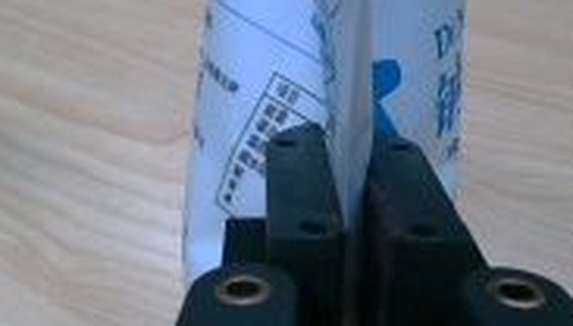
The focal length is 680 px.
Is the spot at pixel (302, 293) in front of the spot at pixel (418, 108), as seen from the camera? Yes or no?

yes

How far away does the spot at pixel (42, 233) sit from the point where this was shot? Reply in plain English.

Measured from the camera, the spot at pixel (42, 233) is 245 mm away.

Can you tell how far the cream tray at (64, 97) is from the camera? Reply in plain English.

The camera can't see the cream tray from here.

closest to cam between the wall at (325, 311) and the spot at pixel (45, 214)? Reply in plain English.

I don't see the wall anywhere in the frame.

